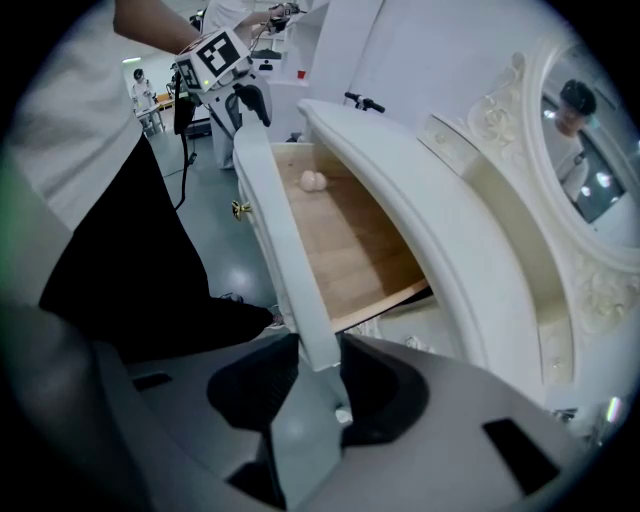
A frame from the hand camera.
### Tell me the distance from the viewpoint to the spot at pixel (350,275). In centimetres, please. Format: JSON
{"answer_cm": 23.3}

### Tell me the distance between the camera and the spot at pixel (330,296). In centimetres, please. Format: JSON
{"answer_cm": 21.0}

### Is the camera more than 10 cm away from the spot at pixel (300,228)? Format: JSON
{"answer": true}

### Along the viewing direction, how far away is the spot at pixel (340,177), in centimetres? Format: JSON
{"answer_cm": 33.6}

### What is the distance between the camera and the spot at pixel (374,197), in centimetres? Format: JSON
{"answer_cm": 15.8}

